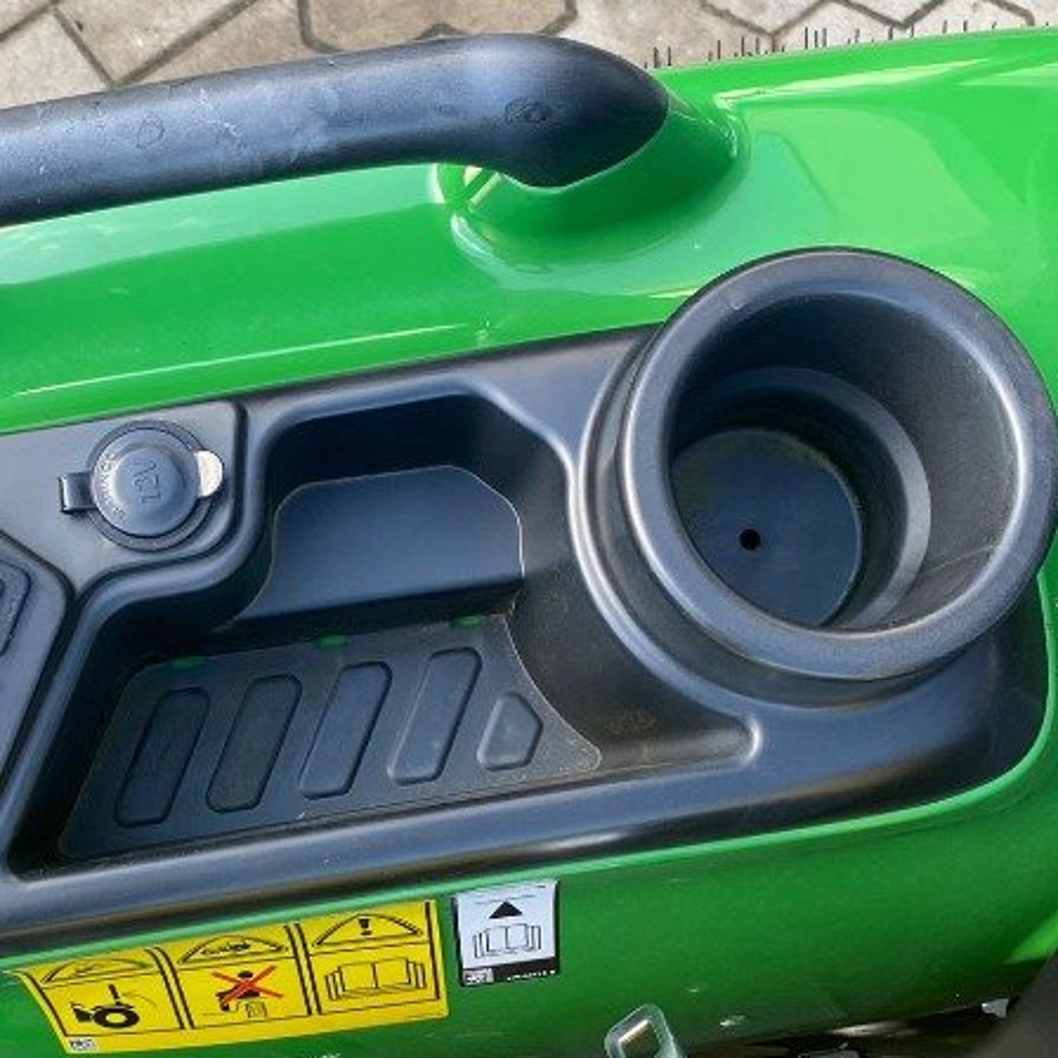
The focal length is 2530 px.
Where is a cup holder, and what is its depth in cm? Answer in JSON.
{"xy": [823, 475], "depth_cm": 77.6}
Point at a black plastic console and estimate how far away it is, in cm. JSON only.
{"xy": [345, 636], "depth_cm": 79.6}
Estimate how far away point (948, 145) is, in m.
0.828
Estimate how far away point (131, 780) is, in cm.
79.0
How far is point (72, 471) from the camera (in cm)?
76.3
